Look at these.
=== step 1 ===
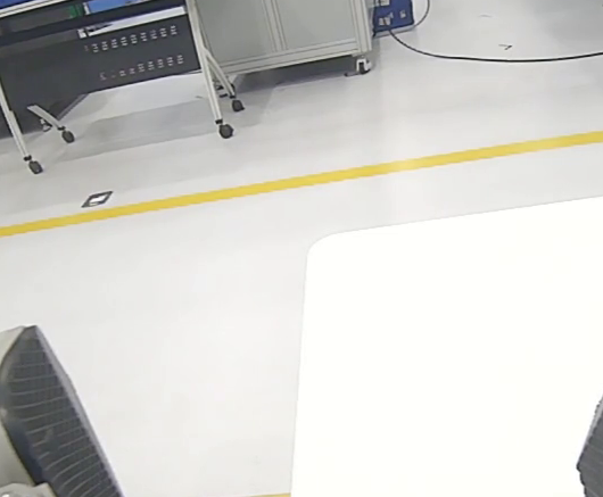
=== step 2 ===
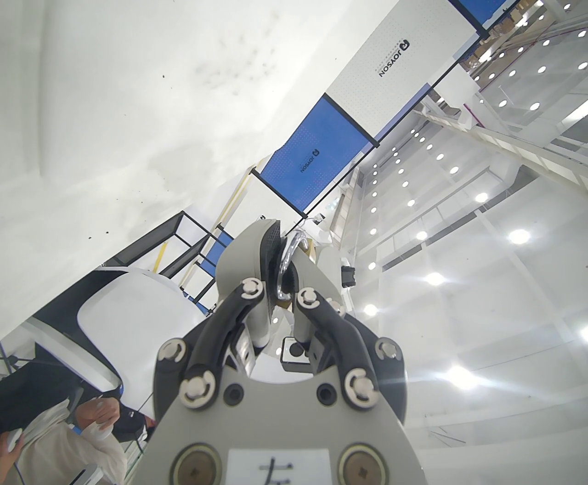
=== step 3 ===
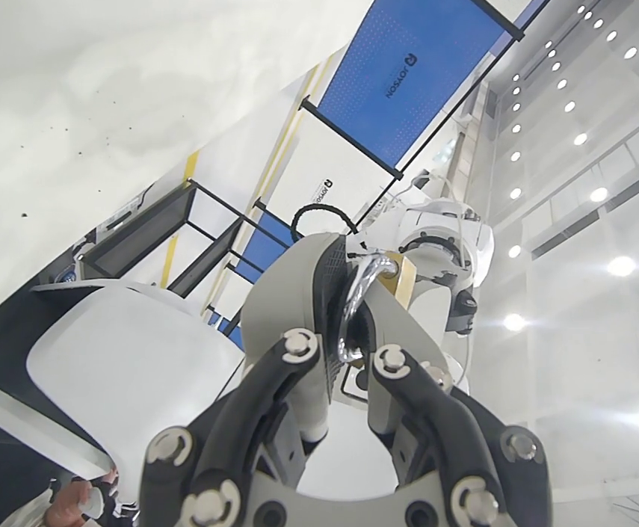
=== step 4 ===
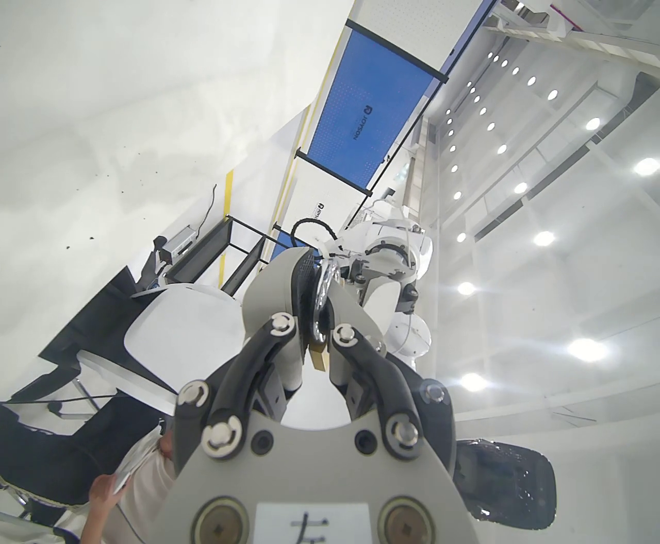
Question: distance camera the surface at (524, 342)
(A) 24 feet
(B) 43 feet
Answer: A

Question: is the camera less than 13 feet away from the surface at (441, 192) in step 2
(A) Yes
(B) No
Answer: B

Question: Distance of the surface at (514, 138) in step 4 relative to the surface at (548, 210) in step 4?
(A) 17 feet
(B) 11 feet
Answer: B

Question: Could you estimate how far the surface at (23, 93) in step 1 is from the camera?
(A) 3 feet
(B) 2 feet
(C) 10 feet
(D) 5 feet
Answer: C

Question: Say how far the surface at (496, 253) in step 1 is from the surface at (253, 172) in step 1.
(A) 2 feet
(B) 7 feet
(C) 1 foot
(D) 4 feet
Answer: B

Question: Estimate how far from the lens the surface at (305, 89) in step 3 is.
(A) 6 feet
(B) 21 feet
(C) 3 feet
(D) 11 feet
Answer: D

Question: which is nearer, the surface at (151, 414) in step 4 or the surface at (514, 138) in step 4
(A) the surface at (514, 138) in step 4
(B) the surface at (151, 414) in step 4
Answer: B

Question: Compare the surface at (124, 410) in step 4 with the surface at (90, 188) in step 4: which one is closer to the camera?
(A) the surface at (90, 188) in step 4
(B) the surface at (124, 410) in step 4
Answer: A

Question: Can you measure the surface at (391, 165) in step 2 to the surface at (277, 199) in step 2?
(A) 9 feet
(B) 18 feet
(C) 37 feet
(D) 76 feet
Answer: C

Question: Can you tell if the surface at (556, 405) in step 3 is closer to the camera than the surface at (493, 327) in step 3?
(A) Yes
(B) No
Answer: A

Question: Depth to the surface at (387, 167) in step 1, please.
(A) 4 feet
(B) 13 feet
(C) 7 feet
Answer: C

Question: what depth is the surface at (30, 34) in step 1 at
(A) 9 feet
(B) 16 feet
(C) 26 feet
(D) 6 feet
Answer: A

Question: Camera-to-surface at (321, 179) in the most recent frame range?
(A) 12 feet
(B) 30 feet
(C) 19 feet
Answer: A

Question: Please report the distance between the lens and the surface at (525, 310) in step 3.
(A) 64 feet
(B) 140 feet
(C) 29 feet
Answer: C

